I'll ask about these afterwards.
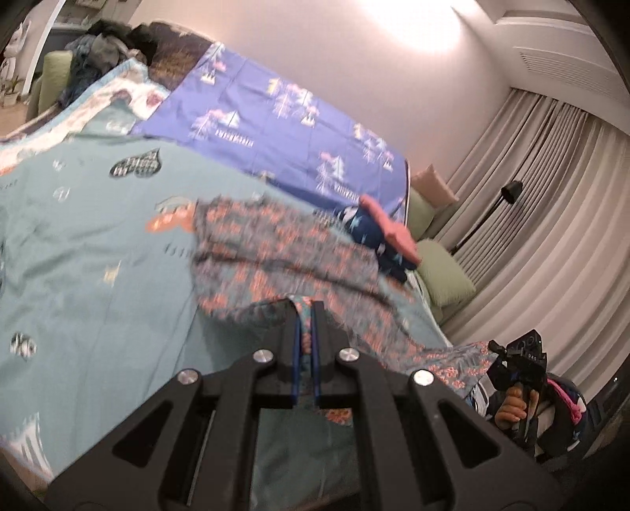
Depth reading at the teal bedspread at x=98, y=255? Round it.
roughly 0.28 metres
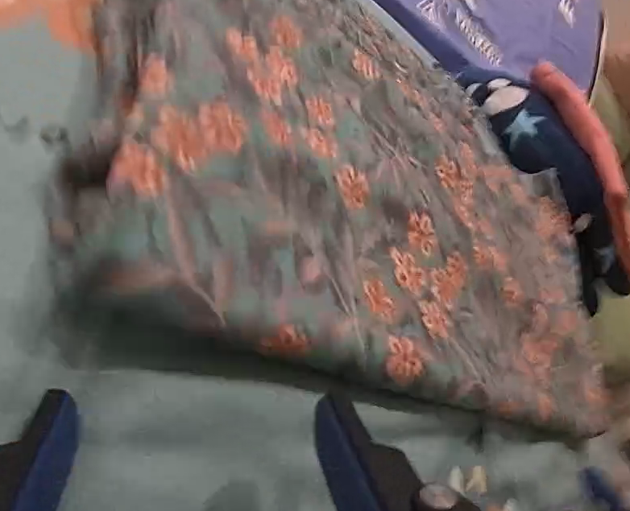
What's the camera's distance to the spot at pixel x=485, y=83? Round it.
roughly 0.66 metres
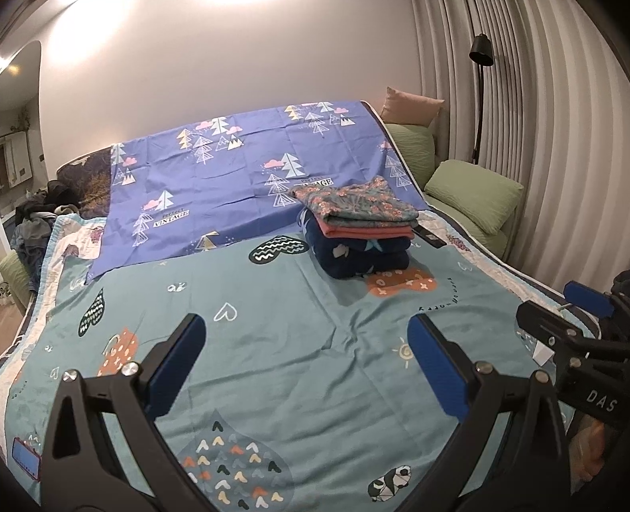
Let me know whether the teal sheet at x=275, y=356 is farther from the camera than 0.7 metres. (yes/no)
no
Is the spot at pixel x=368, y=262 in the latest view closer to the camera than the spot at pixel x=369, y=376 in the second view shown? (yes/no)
no
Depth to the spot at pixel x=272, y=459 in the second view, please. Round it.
roughly 0.13 metres
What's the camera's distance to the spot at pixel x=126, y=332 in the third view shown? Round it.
roughly 0.38 metres
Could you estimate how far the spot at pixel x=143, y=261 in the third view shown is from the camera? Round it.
roughly 0.67 metres
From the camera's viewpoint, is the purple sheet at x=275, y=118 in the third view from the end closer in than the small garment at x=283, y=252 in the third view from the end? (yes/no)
no
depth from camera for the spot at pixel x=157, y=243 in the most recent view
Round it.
roughly 0.75 metres
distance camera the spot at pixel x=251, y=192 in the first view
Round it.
roughly 0.59 metres
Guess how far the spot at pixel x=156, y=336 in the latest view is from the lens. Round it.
roughly 0.34 metres
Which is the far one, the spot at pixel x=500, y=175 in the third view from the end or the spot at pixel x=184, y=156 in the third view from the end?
the spot at pixel x=500, y=175 in the third view from the end
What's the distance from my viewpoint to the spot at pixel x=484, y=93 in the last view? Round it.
roughly 0.87 metres
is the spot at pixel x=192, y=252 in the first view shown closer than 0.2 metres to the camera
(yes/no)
no
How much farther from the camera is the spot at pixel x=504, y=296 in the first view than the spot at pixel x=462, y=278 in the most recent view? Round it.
0.60 metres
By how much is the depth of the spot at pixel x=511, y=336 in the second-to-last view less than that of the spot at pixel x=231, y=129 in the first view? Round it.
0.67 metres
